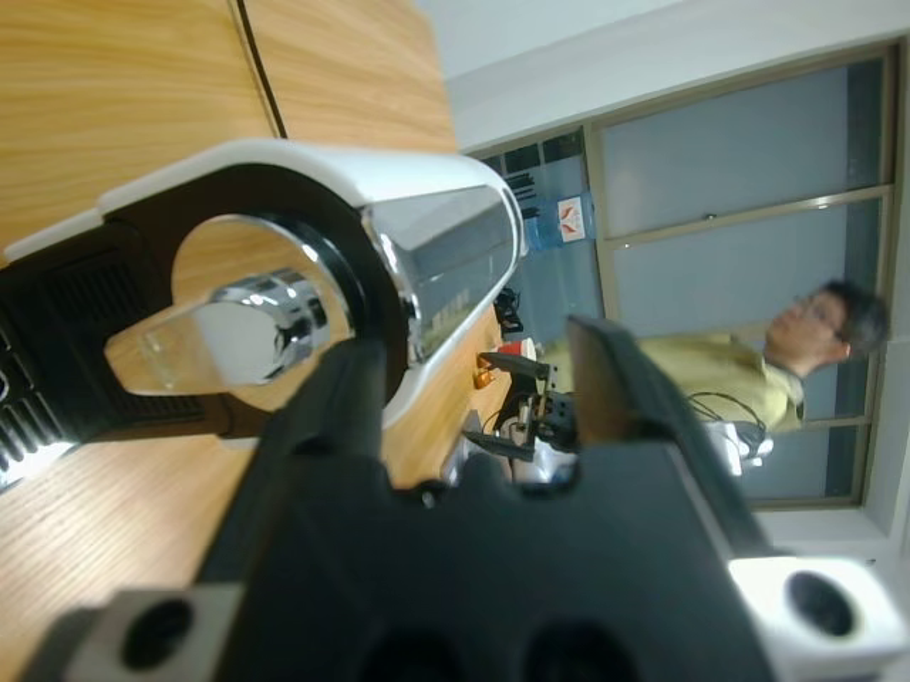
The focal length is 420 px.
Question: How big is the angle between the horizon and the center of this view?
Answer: roughly 20°

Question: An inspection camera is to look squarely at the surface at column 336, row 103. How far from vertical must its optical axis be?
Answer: roughly 0°

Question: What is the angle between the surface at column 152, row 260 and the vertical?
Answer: roughly 4°

